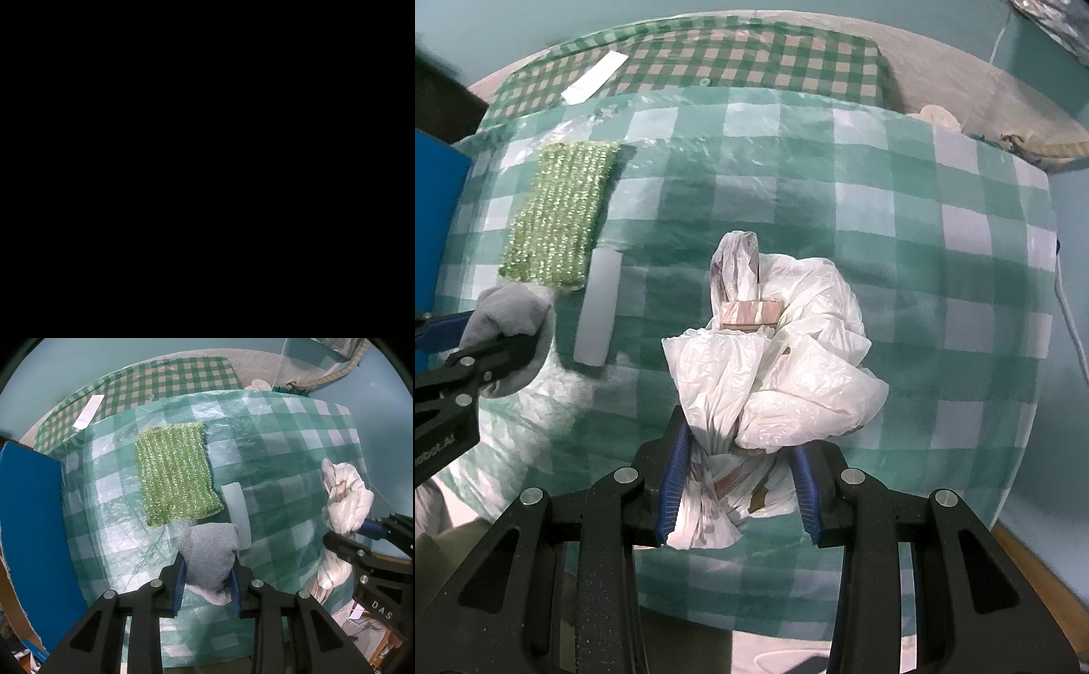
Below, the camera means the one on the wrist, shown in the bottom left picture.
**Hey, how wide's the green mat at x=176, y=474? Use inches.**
Somewhere near 2.8in.

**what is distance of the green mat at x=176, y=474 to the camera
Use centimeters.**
I'd estimate 14.8cm.

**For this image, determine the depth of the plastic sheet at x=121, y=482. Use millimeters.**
About 158mm from the camera.

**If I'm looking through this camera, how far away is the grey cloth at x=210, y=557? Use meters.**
0.094m or so.

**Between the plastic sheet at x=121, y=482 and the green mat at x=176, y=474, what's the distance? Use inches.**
It comes to 2.6in.

